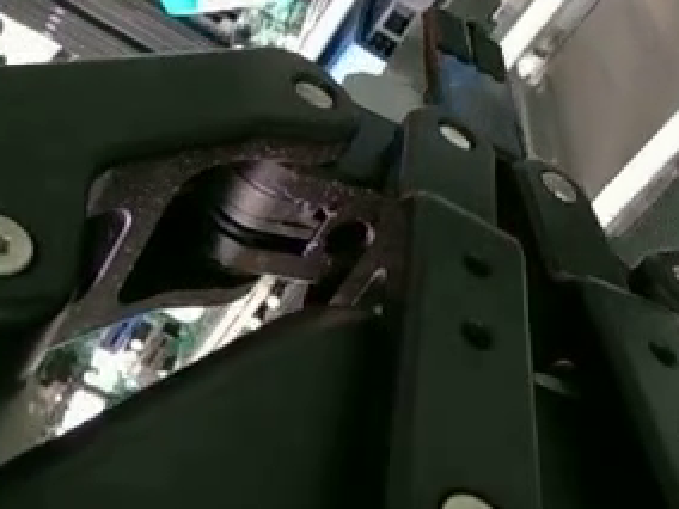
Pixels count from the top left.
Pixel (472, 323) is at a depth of 3.4 in.
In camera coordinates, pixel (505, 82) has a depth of 5.9 in.
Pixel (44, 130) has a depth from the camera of 3.4 in.
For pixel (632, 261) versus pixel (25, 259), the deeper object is pixel (632, 261).
